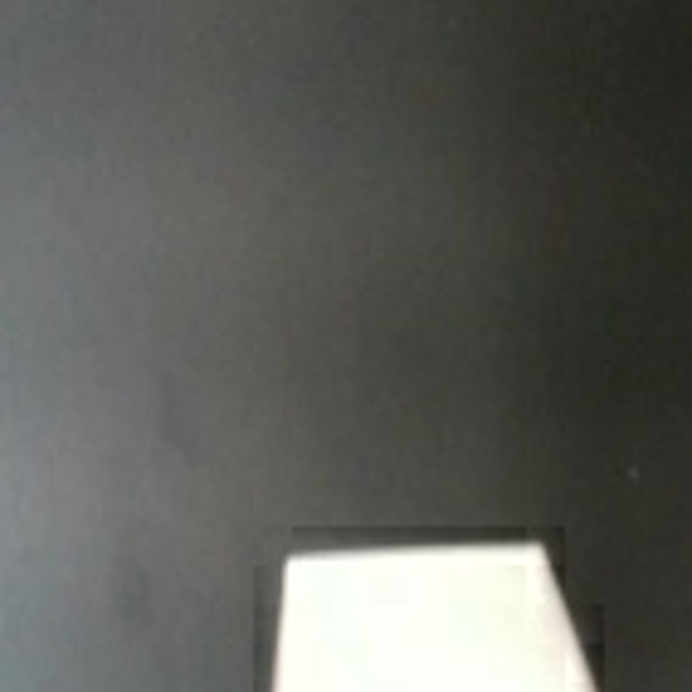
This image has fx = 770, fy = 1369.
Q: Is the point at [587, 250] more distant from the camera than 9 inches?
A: no
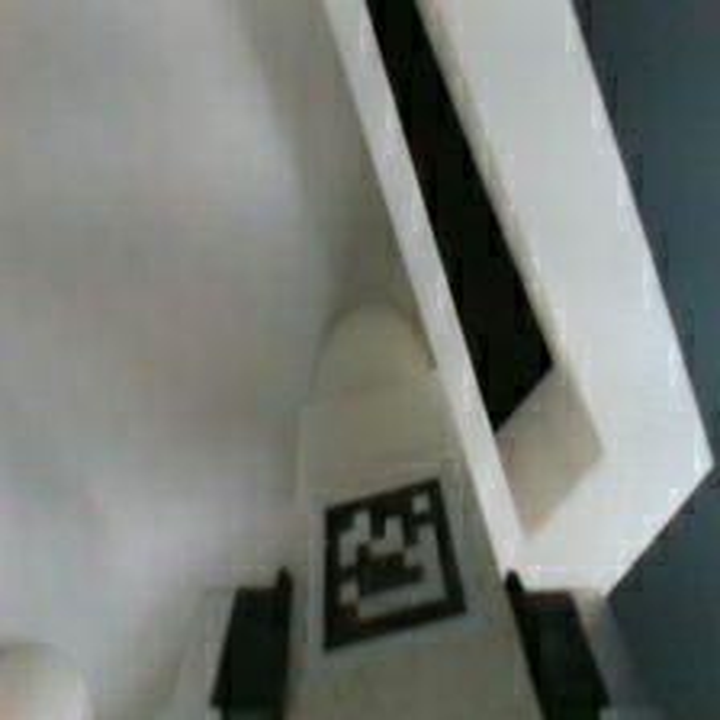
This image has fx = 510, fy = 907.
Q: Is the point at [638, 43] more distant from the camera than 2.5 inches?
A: yes
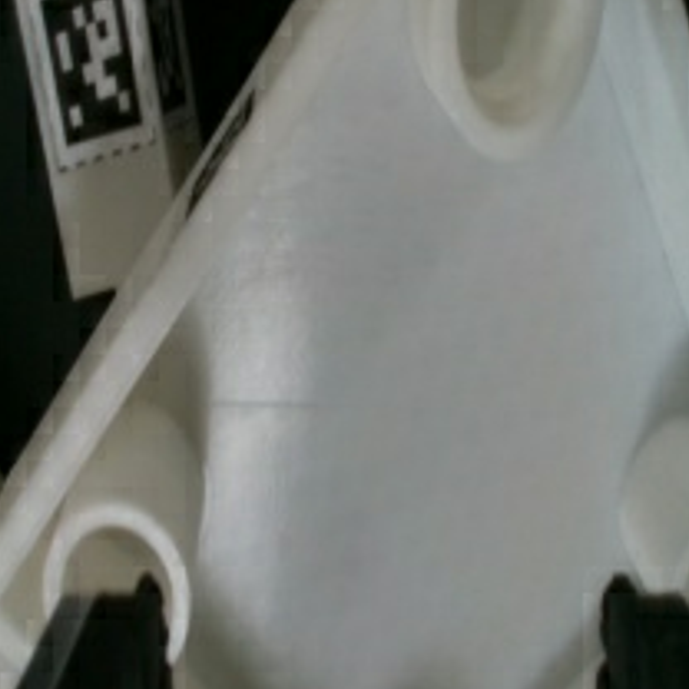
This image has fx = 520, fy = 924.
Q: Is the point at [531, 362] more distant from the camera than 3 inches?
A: yes
